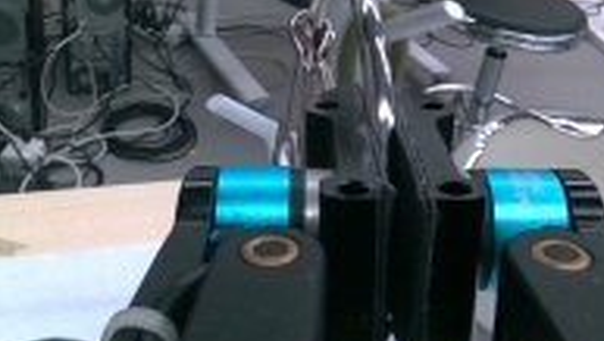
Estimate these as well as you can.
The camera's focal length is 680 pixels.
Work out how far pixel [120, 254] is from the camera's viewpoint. 0.40 m.
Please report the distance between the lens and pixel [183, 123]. 1.64 m.
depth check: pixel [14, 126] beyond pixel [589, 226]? Yes.
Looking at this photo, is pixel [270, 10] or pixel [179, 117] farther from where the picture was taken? Pixel [270, 10].
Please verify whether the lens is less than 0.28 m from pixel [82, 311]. No.
